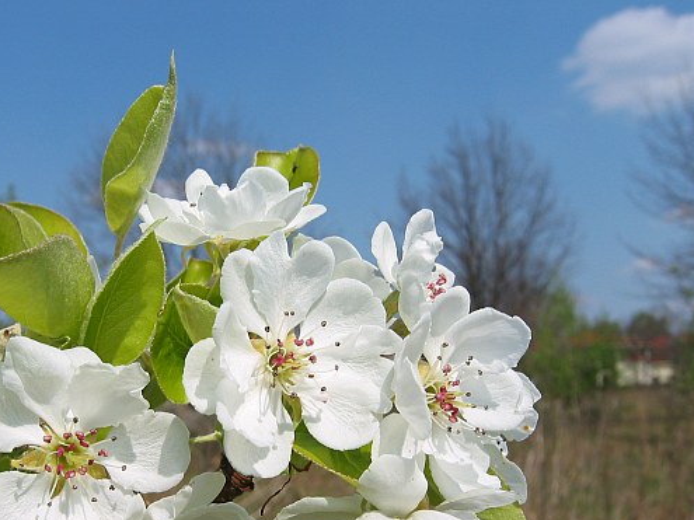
[request] Estimate the distance between the camera and the green leaf @ (136, 154). Use mm. A rough figure will do.
[reply] 187 mm
[request] How far away does the white blossom @ (67, 452) sit from the point where this was shot, in mm? A rough figure will do.
[reply] 176 mm
